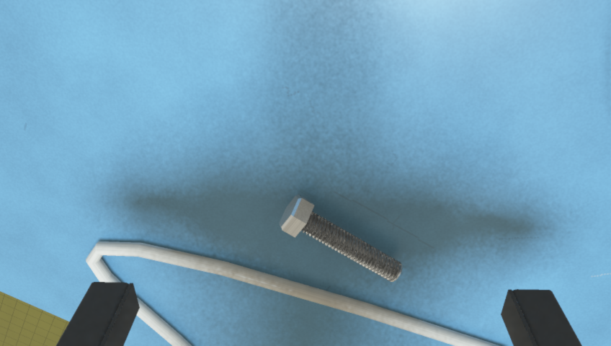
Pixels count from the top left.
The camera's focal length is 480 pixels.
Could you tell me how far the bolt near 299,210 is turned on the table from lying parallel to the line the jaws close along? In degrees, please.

32°

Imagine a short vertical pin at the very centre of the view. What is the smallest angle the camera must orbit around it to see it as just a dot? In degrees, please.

33°

